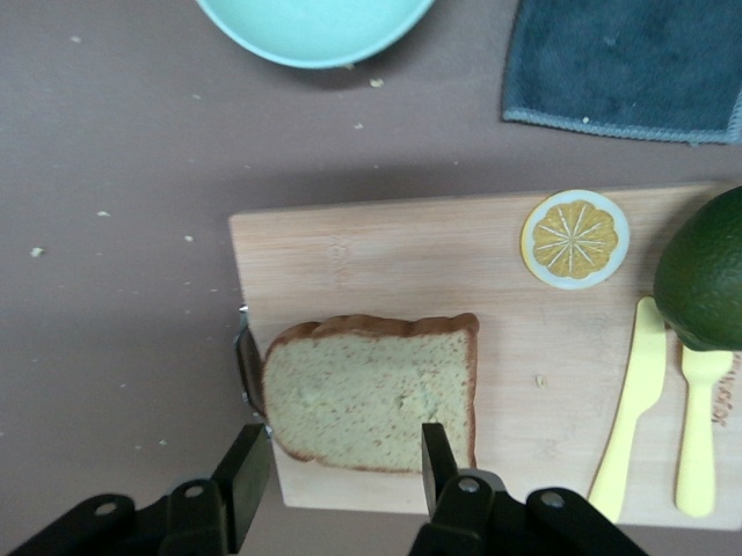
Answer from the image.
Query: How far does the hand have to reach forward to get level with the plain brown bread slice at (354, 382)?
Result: 12.8 cm
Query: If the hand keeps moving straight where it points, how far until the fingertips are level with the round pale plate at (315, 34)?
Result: 8.5 cm
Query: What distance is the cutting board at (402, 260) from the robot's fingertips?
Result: 13.8 cm
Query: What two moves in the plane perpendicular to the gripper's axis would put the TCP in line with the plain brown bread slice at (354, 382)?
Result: 0.1 cm to the left; 2.3 cm down
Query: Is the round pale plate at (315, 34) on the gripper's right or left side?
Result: left
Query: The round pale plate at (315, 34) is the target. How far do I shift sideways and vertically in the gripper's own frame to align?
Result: 1.8 cm to the left; 17.7 cm up
